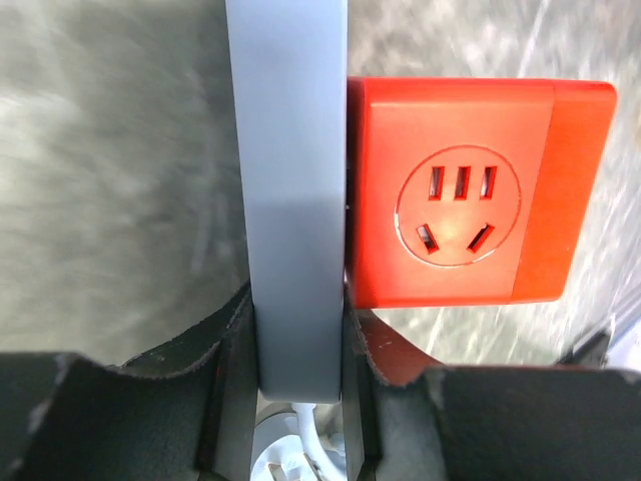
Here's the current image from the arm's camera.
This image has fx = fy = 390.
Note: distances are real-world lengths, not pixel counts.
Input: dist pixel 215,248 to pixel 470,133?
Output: Approx. 9.1 centimetres.
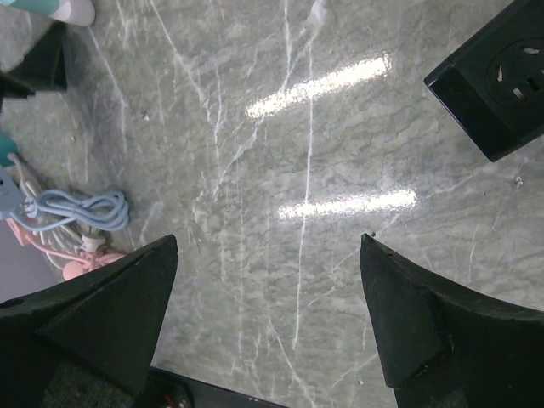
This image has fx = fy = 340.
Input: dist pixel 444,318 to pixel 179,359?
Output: Approx. 58.1 centimetres.
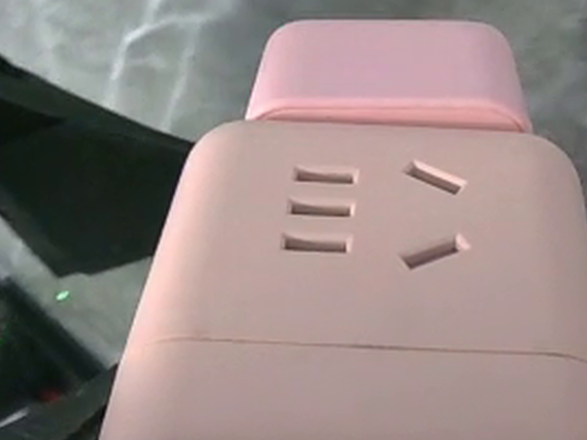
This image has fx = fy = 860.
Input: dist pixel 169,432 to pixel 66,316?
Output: Approx. 42.2 centimetres.
